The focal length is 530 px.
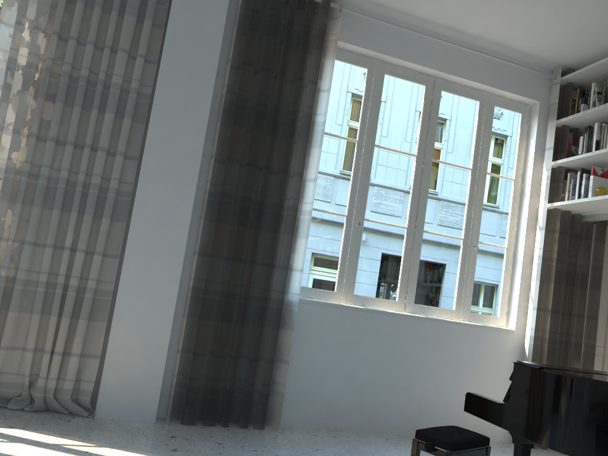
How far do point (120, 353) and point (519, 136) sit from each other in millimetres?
3714

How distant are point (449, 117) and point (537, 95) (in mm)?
856

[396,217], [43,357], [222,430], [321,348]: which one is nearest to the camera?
[43,357]

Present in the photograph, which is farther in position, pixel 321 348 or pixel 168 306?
pixel 321 348

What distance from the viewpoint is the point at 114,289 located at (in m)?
3.48

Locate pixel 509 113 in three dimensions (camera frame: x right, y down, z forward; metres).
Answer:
(1.81, -1.07, 4.64)

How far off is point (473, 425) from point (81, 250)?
10.7 feet

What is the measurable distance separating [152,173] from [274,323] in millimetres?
1306

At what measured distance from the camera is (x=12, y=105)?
131 inches

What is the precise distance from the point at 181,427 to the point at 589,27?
4.07 metres

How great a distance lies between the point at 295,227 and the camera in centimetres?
375

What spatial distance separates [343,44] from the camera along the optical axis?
4120 millimetres

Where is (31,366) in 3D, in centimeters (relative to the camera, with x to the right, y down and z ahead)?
(-166, 80, 321)

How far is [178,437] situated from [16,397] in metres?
1.02

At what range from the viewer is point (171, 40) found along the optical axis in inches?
140

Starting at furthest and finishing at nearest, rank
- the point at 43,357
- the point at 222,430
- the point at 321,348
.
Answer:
the point at 321,348 → the point at 222,430 → the point at 43,357

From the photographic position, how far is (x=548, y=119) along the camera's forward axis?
457cm

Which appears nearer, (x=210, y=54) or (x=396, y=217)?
(x=210, y=54)

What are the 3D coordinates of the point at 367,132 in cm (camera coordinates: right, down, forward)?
(51, -81, 420)

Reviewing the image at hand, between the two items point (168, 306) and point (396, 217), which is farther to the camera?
point (396, 217)

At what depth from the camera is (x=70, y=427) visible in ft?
10.0

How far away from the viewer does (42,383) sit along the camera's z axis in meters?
3.20

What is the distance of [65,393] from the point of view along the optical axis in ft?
10.6
